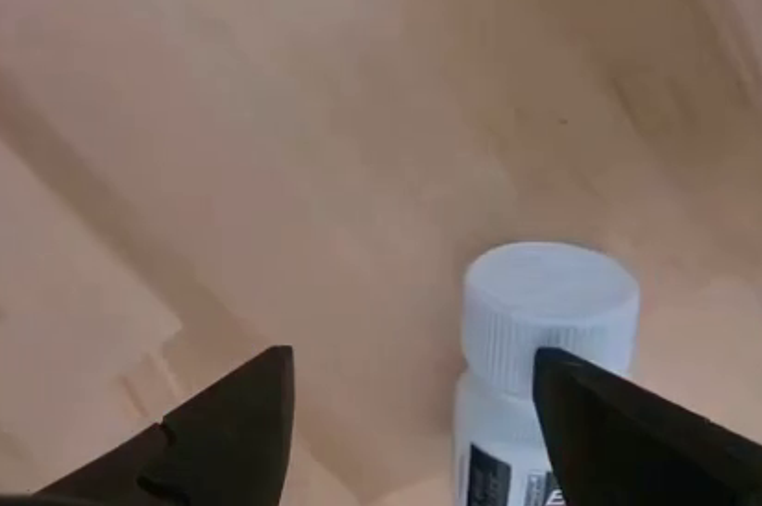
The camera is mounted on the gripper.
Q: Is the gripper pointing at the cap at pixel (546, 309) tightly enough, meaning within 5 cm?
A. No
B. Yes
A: B
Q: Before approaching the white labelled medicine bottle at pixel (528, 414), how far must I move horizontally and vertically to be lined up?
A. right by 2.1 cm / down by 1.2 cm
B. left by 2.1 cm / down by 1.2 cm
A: A
